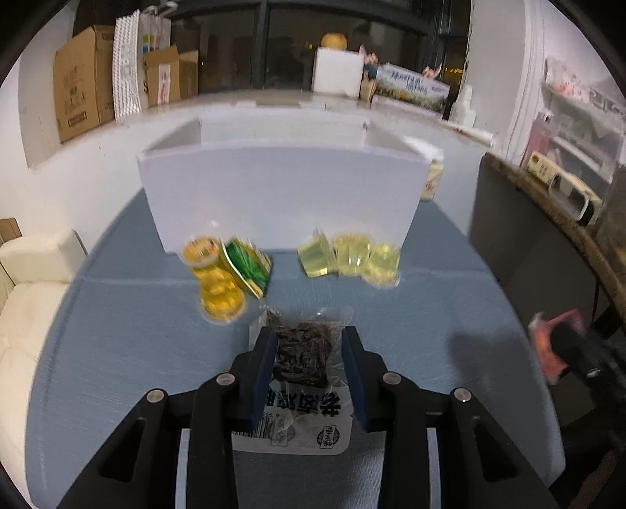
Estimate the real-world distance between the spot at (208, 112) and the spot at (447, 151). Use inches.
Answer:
~22.4 inches
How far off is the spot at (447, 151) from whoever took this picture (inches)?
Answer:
It's about 19.1 inches away.
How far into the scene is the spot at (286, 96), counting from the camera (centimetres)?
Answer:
51.3 centimetres.
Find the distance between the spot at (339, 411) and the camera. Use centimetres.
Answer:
Somewhere near 11.1 centimetres.
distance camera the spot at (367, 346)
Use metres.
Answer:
That's 0.191 metres.
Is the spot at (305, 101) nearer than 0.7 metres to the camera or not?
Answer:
yes
